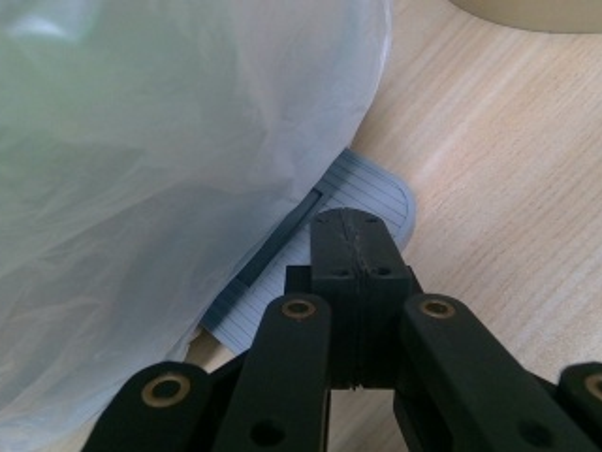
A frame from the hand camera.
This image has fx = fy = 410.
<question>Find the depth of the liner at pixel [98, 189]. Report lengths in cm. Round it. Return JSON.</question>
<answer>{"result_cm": 5}</answer>
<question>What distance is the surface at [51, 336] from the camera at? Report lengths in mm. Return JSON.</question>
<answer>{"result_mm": 72}</answer>
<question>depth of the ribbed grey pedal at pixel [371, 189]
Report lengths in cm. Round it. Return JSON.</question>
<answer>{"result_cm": 12}</answer>
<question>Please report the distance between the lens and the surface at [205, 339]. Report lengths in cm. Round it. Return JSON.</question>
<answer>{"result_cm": 13}</answer>
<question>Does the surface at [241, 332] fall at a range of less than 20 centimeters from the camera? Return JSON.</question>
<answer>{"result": true}</answer>
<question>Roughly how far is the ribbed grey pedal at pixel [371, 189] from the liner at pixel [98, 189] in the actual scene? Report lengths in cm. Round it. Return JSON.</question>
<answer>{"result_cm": 9}</answer>
